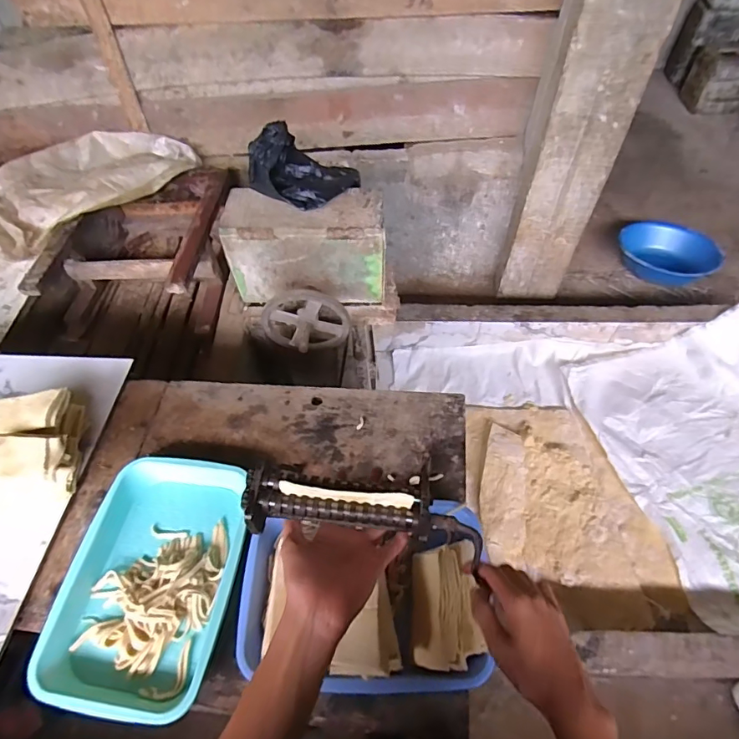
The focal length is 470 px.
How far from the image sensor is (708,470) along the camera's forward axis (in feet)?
4.964

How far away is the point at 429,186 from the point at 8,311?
1373 mm

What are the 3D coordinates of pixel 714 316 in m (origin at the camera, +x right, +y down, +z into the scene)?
(1.231, -0.189, 1.676)

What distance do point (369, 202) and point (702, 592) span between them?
1397 millimetres

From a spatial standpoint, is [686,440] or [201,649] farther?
[686,440]

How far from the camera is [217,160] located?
1.674m

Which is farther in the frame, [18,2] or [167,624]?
[18,2]

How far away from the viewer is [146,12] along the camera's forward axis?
1353 millimetres

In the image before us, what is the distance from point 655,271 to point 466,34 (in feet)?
4.205

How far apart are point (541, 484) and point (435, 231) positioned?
3.416ft

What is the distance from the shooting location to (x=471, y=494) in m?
1.503

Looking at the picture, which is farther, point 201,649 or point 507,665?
point 201,649

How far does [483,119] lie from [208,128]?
94.6 cm

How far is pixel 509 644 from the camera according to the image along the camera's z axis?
43.2cm

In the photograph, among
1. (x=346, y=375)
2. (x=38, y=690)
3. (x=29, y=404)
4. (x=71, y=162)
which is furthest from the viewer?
(x=71, y=162)

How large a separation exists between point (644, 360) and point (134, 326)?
177.1cm

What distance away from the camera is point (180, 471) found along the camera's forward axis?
2.420 ft

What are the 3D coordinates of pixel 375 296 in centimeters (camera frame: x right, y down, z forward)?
(1.5, -17.5, 112.3)

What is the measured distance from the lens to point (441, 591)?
57.2cm

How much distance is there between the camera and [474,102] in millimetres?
1578

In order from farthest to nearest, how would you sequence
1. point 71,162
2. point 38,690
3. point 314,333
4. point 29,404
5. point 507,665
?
point 71,162 > point 314,333 > point 29,404 > point 38,690 > point 507,665

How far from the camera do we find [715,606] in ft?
4.261

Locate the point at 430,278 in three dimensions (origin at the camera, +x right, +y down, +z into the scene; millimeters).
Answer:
(275, -407, 2105)
